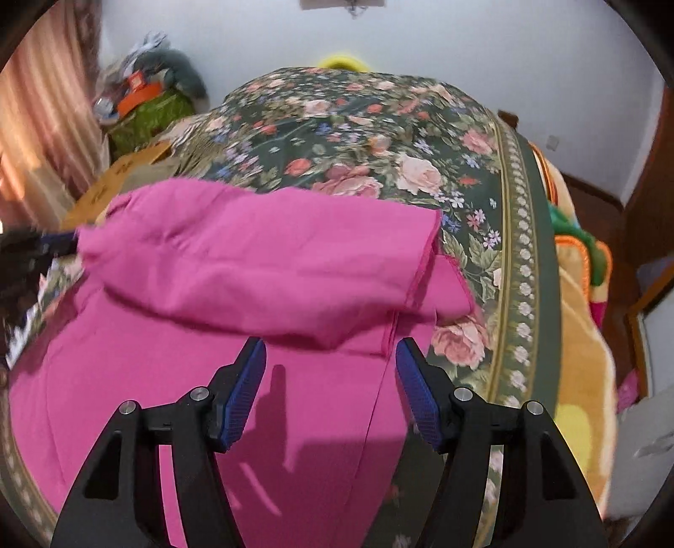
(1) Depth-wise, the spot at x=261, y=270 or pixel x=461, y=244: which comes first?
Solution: The spot at x=261, y=270.
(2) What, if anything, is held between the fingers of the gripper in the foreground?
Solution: Nothing is held between the gripper's fingers, which are open.
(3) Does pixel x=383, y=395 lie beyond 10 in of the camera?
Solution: No.
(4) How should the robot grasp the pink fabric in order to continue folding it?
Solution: It should pinch the fabric gently at an edge or corner and move it slowly to avoid wrinkles.
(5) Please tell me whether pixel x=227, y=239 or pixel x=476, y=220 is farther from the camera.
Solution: Pixel x=476, y=220.
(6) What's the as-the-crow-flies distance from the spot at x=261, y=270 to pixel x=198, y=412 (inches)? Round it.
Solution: 4 in.
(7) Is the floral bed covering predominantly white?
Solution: No, it is mainly dark green.
